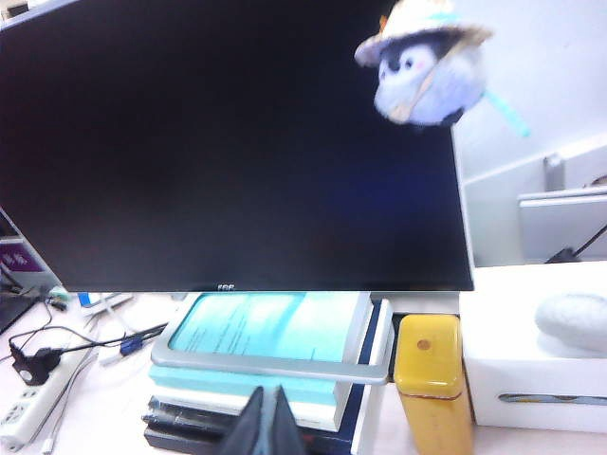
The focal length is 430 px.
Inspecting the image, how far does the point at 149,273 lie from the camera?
1.701 ft

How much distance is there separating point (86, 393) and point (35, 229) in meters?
0.313

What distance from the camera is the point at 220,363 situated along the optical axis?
519 millimetres

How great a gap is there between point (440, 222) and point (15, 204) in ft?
1.568

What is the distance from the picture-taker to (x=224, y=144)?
1.196ft

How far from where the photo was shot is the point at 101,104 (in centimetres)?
37.7

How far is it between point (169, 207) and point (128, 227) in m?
0.073

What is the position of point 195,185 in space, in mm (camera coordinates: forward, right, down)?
(404, -106, -38)

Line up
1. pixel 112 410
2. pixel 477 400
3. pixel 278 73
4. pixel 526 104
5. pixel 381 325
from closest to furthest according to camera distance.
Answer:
pixel 278 73
pixel 477 400
pixel 526 104
pixel 381 325
pixel 112 410

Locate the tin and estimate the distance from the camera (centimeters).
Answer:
[432,378], 38.9 centimeters

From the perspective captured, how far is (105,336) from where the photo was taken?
0.800 metres

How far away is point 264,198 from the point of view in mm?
390

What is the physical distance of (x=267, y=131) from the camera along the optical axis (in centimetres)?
34.4

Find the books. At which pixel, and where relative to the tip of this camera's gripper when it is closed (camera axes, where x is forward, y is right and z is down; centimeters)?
(275,327), offset (45.2, -3.3, 9.2)

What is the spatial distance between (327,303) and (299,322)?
44mm

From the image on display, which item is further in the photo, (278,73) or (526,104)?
(526,104)

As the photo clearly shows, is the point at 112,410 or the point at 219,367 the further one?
the point at 112,410

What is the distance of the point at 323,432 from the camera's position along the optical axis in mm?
470

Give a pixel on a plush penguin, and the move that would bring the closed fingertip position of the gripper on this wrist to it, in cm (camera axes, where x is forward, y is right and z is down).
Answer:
[428, 67], offset (13.0, 7.1, -12.0)

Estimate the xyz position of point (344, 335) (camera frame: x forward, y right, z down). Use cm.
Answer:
(50.4, 4.2, 12.7)
